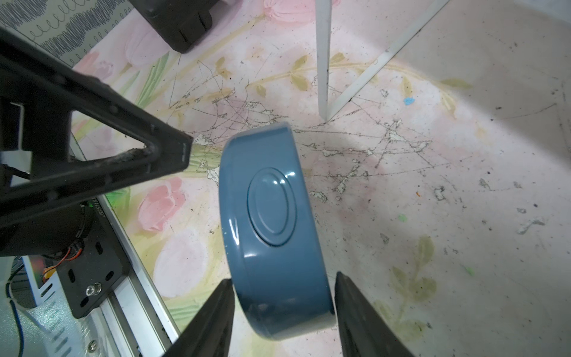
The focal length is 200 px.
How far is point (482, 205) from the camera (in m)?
0.18
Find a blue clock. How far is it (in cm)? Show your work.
Position in the image: (271, 228)
Opposite edges: (224, 244), (314, 223)
Span in pixels = sqrt((314 - 224)**2 + (244 - 223)**2) = 92 px
True span ~ 3.8 cm
Depth = focal length * true span / span in pixels = 200 * 3.8 / 92 = 8.3 cm
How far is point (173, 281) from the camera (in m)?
0.21
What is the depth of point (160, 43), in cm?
31.5
